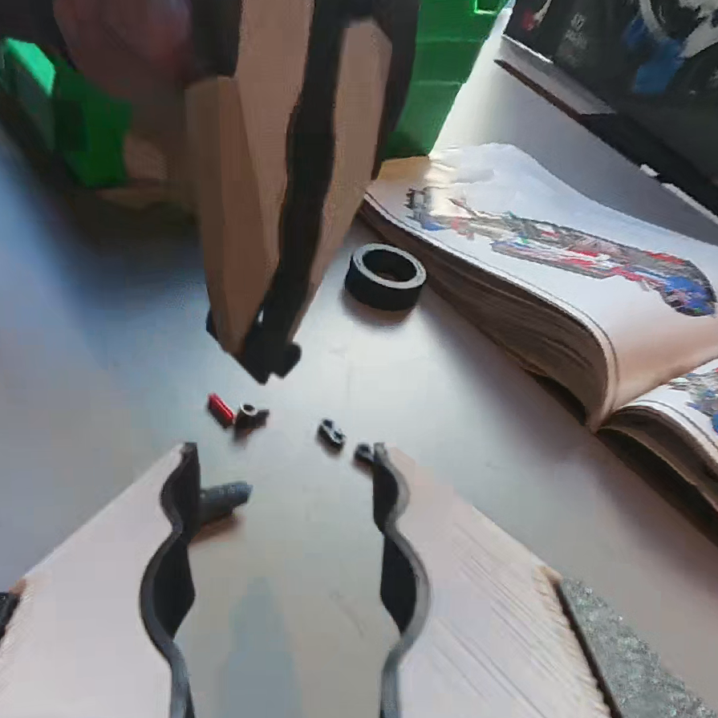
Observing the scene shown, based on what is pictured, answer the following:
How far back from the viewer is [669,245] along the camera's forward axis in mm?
458

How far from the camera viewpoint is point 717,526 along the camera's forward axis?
12.14 inches

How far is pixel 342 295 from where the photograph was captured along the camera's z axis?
37.3cm

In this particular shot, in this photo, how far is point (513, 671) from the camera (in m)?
0.076

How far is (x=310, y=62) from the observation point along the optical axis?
0.205m

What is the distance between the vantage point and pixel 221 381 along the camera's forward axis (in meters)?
0.293

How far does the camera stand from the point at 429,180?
0.490 meters

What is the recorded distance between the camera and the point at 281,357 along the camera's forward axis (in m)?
0.194
